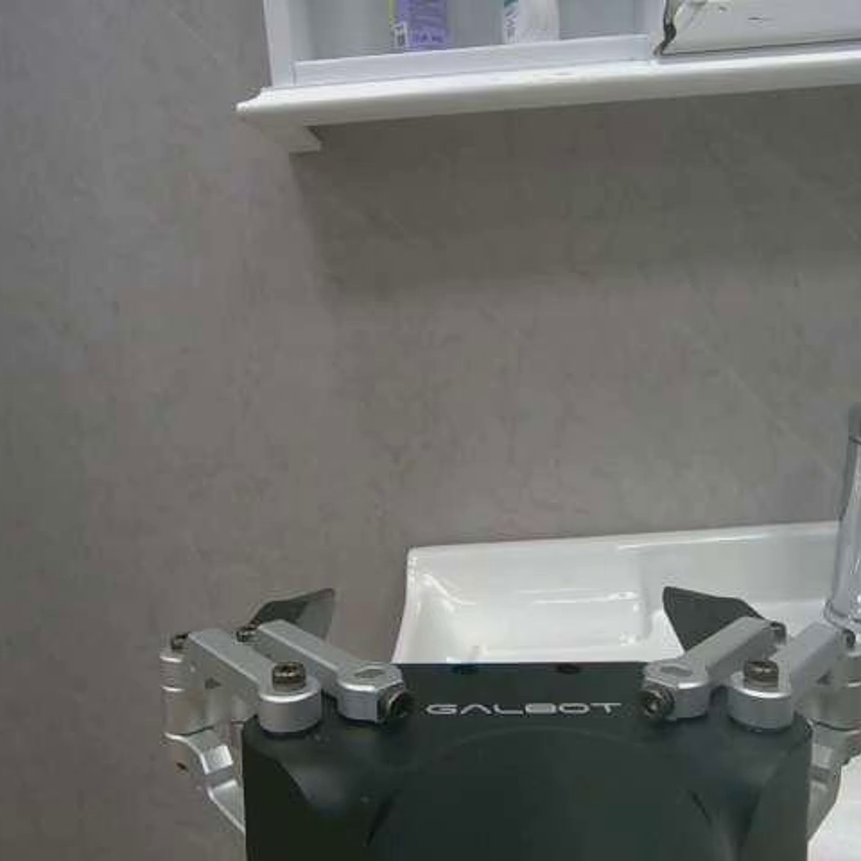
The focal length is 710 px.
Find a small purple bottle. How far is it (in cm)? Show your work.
Pixel: (427, 36)
Edges: (391, 26), (446, 23)
Size in the image = √((446 − 391)² + (26 − 23)²) = 55 px
True size ≈ 4.1 cm
Distance from the camera = focal length × true size ÷ size in the image = 710 × 4.1 ÷ 55 = 52.9 cm
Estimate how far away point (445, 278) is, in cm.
62.1
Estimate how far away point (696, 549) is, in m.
0.64
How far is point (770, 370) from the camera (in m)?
0.63
